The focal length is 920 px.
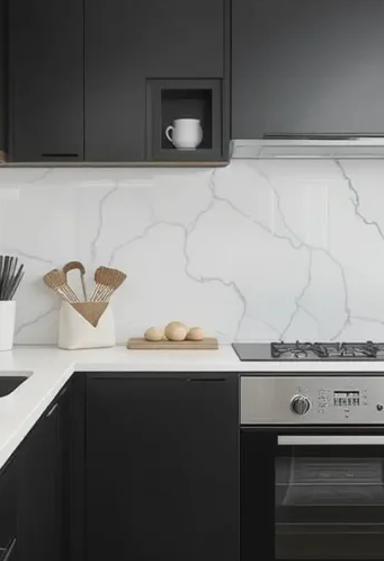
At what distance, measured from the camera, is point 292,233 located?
3.38 metres

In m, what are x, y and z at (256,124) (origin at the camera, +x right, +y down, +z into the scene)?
(0.21, -0.52, 3.04)

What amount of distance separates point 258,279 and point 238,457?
769 mm

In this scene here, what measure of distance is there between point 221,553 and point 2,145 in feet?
4.86

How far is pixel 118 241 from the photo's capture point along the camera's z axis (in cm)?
337

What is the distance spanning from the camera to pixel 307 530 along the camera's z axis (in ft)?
9.44

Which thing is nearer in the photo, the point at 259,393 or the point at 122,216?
the point at 259,393

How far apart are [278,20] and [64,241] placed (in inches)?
43.2

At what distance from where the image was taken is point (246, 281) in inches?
133

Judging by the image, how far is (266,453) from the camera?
2855 mm

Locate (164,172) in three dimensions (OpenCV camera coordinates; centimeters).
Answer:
(-10, -40, 335)

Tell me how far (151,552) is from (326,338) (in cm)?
103

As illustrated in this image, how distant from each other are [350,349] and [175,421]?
2.19ft

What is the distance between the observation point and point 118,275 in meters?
3.23

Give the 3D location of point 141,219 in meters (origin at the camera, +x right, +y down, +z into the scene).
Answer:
(-0.19, -0.23, 3.37)

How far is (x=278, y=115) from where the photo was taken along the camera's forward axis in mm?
3040

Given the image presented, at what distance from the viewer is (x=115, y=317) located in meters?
3.38

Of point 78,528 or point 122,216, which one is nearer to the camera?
point 78,528

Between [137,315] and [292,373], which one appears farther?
[137,315]

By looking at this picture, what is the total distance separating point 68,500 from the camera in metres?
2.80

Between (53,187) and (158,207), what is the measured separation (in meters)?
0.39
